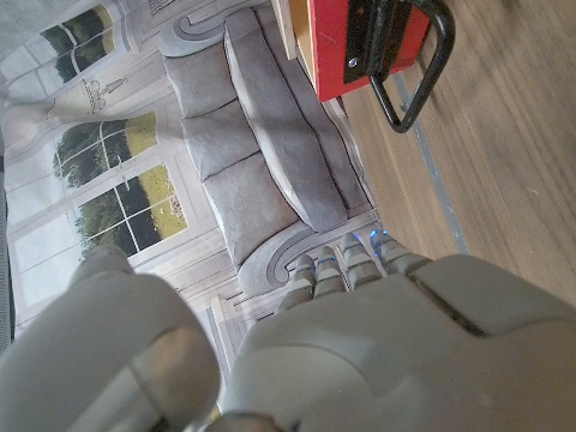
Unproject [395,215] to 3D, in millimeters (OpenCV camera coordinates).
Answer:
(170, -1, 426)

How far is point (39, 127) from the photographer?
26.61 inches

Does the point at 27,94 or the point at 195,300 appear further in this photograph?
the point at 27,94

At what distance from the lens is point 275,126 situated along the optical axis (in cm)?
59.6

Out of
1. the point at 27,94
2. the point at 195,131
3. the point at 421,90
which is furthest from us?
the point at 27,94

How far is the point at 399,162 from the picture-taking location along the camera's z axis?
353 mm

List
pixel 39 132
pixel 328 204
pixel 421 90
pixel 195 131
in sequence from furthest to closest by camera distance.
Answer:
pixel 39 132 → pixel 195 131 → pixel 328 204 → pixel 421 90

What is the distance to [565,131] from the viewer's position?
131 millimetres

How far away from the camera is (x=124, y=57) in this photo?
2.324 ft

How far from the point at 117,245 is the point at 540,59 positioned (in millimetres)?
693

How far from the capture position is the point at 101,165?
0.612m

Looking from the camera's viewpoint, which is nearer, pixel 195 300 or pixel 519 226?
pixel 519 226

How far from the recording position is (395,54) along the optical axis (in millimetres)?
216

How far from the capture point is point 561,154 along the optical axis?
5.36 inches

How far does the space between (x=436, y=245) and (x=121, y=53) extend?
2.768 feet

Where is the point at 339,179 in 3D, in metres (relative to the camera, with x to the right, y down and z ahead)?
(0.105, -0.069, 0.555)

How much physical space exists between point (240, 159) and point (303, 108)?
0.595 feet

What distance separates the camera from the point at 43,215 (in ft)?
2.026

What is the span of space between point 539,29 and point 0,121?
3.546ft

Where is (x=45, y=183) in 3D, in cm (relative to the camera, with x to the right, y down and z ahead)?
(-59.1, -7.3, 64.0)

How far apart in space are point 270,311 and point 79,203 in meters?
0.496

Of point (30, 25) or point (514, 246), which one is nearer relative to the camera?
point (514, 246)

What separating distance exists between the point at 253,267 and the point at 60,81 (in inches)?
29.12
